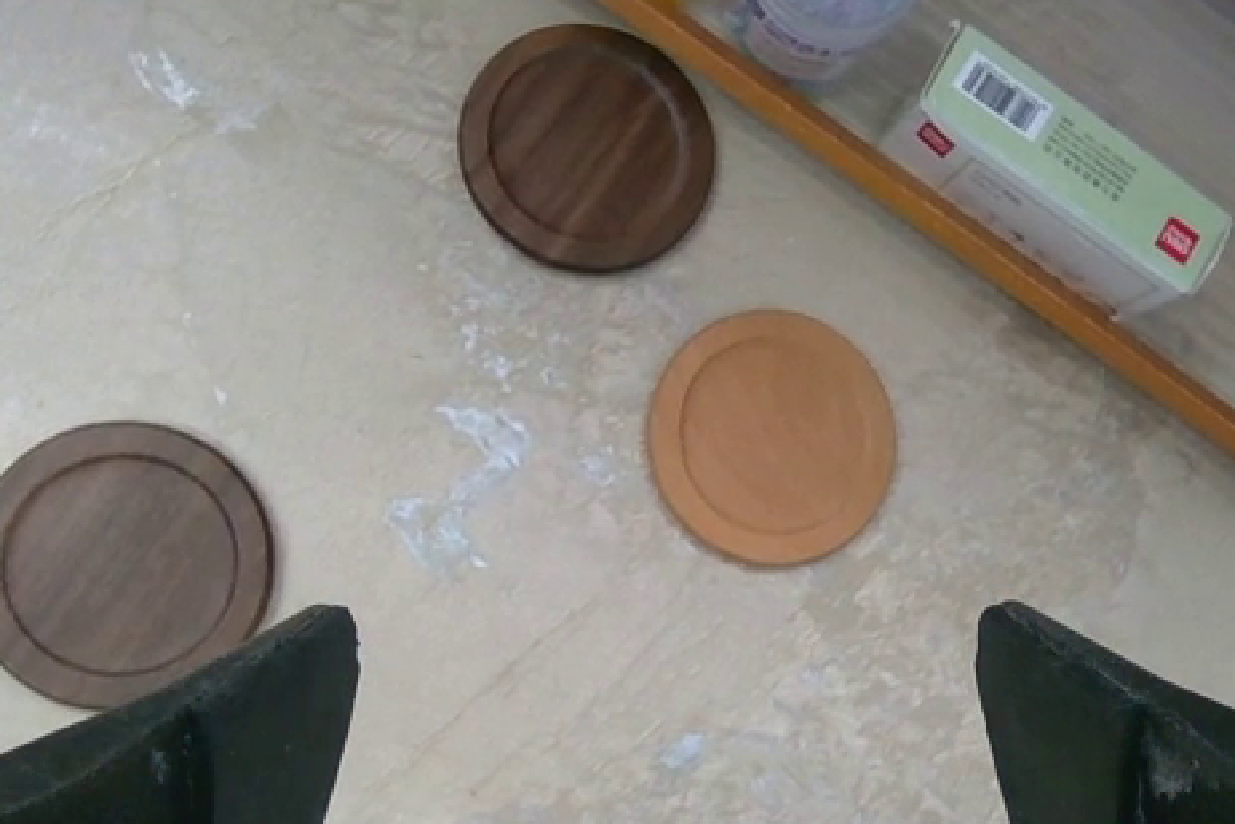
Input: Which way along the image's horizontal axis does the small box at <995, 137> need to go to meet the dark coaster at <586, 135>? Reply with left or right.
Output: left
Input: Is the dark coaster at <586, 135> over 2 in across? Yes or no?
Output: yes
